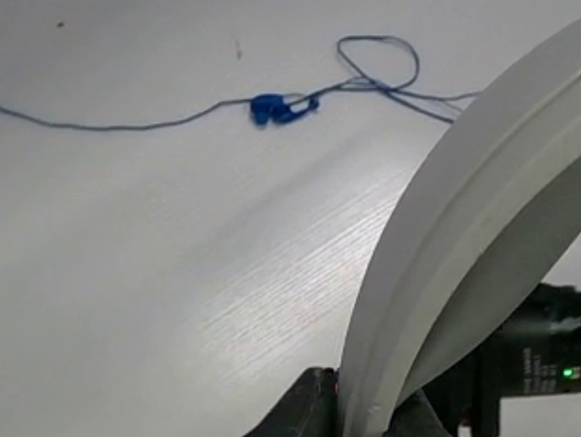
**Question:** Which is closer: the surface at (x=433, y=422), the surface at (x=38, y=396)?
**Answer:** surface at (x=433, y=422)

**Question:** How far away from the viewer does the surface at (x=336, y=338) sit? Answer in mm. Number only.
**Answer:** 548

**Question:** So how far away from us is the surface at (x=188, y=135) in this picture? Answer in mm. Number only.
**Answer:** 614

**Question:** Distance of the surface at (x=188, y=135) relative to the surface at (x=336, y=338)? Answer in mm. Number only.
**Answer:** 204

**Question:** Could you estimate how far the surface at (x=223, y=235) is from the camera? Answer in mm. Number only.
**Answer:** 581

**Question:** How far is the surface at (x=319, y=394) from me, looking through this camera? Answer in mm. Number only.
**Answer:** 122

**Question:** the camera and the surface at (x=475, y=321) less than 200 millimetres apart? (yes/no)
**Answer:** Yes

